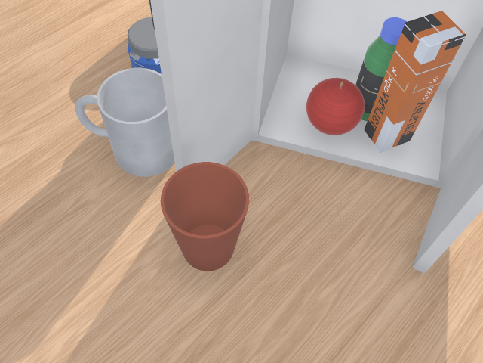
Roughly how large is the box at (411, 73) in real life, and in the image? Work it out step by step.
Actual span ~ 17.7 cm
Edge pixels: (374, 144), (444, 13)
Span in the image = sqrt((444 - 374)**2 + (144 - 13)**2) = 149 px
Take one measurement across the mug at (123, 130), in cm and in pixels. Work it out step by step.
Actual span ~ 12.0 cm
Edge pixels: (115, 72), (130, 173)
Span in the image = sqrt((130 - 115)**2 + (173 - 72)**2) = 102 px
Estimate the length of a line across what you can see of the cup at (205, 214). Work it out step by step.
Actual span ~ 8.0 cm
Edge pixels: (172, 231), (248, 194)
Span in the image = sqrt((248 - 172)**2 + (231 - 194)**2) = 85 px
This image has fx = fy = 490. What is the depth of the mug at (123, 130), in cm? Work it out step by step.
Distance from the camera = focal length * actual span / span in the image = 490 * 12.0 / 102 = 57.6 cm
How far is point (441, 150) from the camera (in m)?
0.618
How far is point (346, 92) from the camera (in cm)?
58.0
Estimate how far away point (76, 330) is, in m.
0.500
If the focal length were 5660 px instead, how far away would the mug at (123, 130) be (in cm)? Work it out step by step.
Distance from the camera = focal length * actual span / span in the image = 5660 * 12.0 / 102 = 665.9 cm
